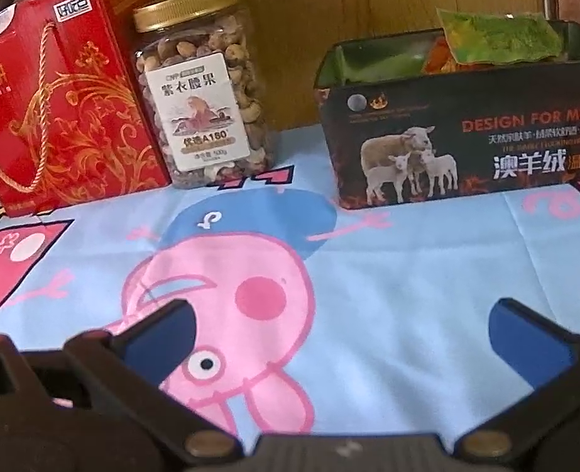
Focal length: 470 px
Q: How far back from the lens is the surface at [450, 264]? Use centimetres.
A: 24.3 centimetres
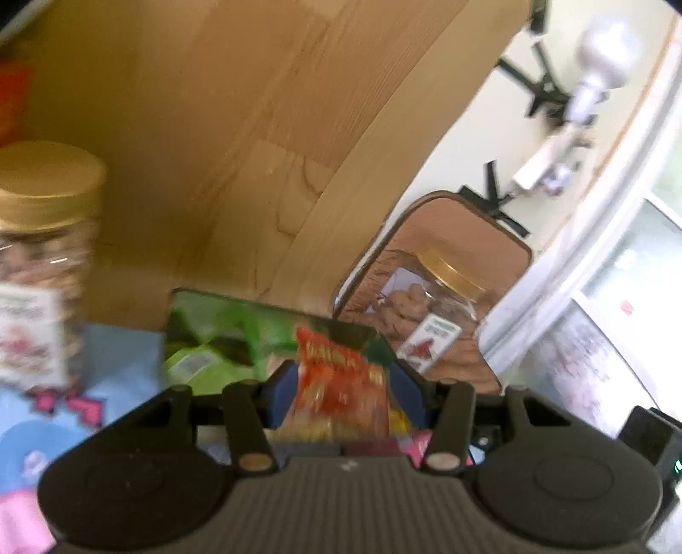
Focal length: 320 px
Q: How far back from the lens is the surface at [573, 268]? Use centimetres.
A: 52.8 centimetres
